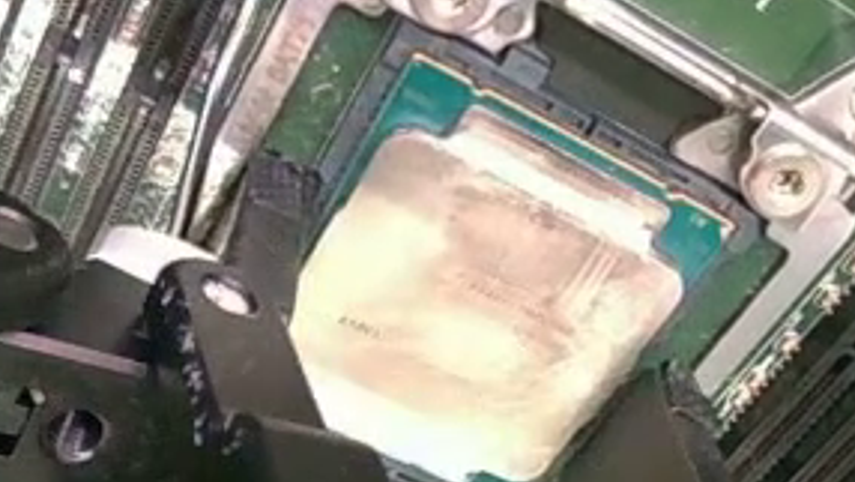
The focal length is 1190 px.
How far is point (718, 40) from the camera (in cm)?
13.6
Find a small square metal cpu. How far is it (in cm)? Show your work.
Location: (488, 285)
Endpoints: (327, 224), (620, 380)
Size in the image = sqrt((620 - 327)^2 + (380 - 224)^2) = 332 px
Physical size: about 4.3 cm
Distance from the camera = focal length * physical size / size in the image = 1190 * 4.3 / 332 = 15.4 cm
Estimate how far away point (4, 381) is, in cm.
9.7
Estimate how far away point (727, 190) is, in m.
0.145
